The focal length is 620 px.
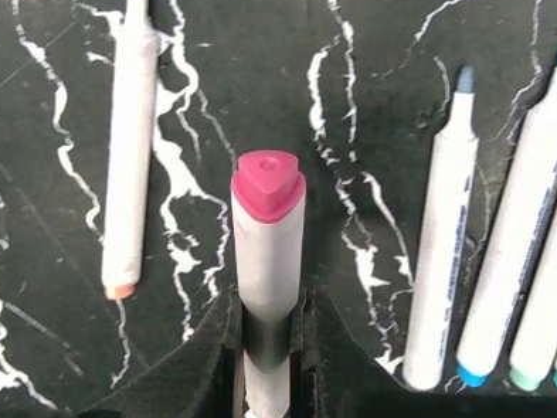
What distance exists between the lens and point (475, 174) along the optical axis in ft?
0.614

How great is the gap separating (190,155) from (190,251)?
35 mm

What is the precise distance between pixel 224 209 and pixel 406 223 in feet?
0.200

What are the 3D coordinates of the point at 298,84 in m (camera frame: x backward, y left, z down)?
(-0.190, -0.006, -0.038)

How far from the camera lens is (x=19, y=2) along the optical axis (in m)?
0.201

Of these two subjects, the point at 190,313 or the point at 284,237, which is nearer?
the point at 284,237

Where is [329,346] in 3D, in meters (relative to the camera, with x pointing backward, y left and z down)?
(-0.103, -0.009, 0.023)

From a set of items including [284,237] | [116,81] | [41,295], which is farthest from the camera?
[41,295]

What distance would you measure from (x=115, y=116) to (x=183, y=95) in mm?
23

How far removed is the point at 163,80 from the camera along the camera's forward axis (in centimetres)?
19.9

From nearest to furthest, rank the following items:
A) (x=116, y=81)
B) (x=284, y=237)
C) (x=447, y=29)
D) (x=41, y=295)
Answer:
(x=284, y=237) < (x=447, y=29) < (x=116, y=81) < (x=41, y=295)

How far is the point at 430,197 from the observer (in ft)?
0.621

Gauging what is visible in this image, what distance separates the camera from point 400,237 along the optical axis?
19.9cm

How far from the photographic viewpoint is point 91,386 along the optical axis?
0.825 ft

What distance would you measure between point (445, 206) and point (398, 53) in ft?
0.157

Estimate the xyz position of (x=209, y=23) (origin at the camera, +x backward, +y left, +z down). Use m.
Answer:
(-0.190, 0.021, -0.056)

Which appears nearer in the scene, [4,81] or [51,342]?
[4,81]

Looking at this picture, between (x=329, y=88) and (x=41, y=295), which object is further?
(x=41, y=295)

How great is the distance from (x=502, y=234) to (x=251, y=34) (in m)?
0.098

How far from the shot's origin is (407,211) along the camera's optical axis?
0.643ft

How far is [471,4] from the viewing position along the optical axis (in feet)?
0.561

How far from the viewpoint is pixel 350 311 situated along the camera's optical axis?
0.213m

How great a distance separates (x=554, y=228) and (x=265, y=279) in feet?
0.348
